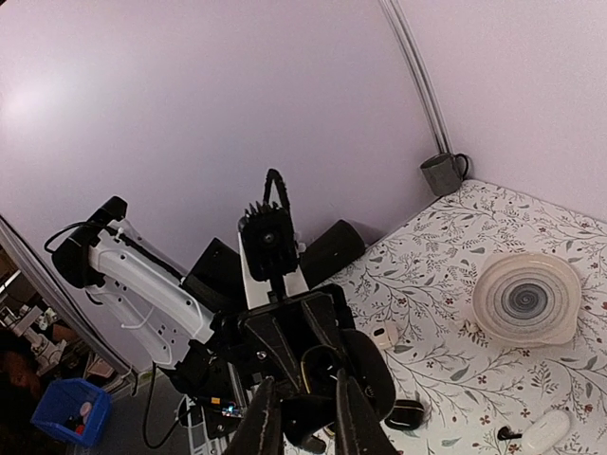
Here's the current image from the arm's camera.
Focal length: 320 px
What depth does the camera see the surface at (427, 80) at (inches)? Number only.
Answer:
28.1
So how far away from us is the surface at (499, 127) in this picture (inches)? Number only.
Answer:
23.6
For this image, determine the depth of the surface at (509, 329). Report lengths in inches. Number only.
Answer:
15.7
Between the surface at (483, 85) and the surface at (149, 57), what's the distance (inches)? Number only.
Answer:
27.0
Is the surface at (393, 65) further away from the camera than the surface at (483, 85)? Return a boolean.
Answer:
True
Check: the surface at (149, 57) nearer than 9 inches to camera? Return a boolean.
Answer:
False
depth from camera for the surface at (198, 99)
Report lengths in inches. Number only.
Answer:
23.3
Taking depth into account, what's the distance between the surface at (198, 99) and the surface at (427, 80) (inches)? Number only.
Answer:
21.4
